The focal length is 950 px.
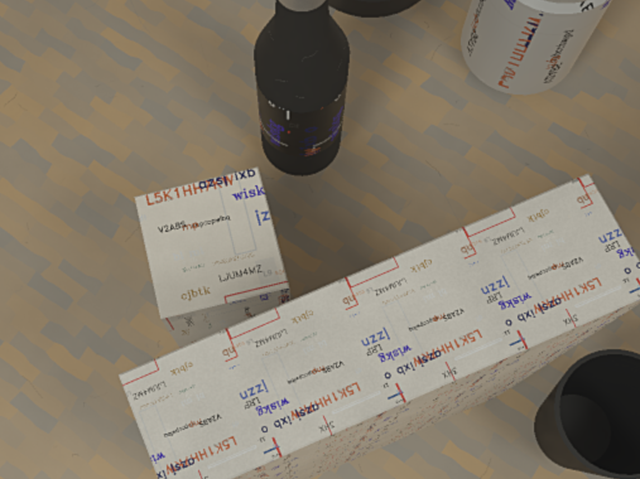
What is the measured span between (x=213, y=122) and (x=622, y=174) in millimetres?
306

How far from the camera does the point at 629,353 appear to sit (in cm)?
58.2

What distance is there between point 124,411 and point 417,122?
30.5cm

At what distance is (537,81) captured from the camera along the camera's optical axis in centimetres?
71.1

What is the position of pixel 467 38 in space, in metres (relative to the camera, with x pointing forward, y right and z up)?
(0.718, 0.109, 0.150)

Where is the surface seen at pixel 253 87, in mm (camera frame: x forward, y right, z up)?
(736, -52, 118)

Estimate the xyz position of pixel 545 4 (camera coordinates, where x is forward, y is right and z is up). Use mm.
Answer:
(616, 143, 149)

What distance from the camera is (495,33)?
66.9cm

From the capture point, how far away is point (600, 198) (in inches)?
15.38

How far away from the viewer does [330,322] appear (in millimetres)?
374

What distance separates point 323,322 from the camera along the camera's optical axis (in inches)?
14.70

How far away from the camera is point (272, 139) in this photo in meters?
0.667

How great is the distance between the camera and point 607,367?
0.607m

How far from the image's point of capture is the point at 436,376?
369 millimetres
